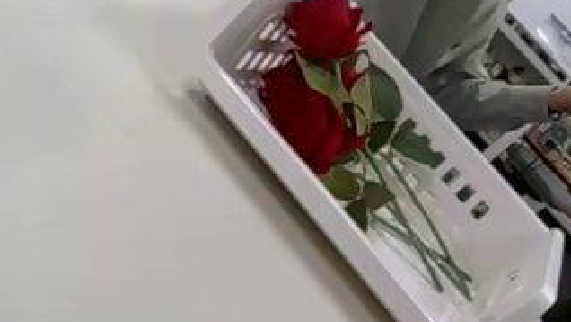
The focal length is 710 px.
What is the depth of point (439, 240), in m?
0.77
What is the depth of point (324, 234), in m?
0.62
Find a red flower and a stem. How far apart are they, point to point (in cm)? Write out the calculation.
Red flower: at (322, 27), depth ≈ 66.5 cm
Stem: at (367, 155), depth ≈ 69.0 cm
Difference across the image ≈ 12.8 cm
Depth difference = 69.0 - 66.5 = 2.5 cm
Straight-line distance = sqrt(difference across the image^2 + depth difference^2) = sqrt(12.8^2 + 2.5^2) = 13.0 cm
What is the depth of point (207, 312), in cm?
42.6
